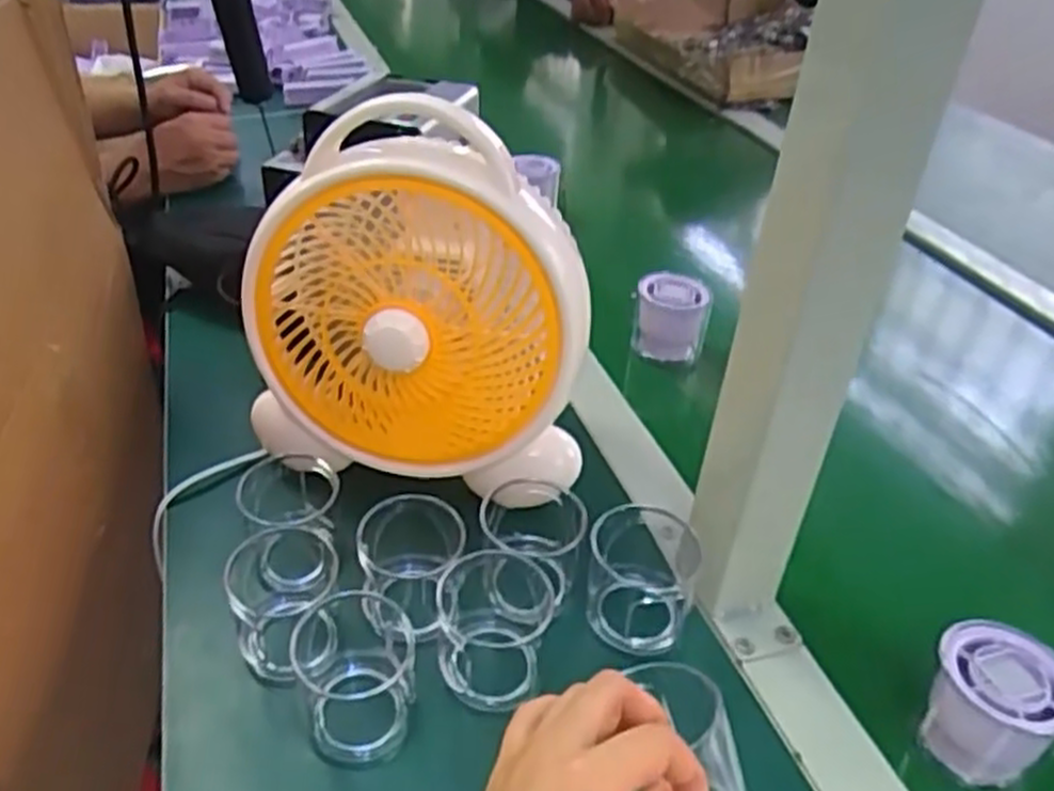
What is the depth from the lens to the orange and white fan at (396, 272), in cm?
52.8
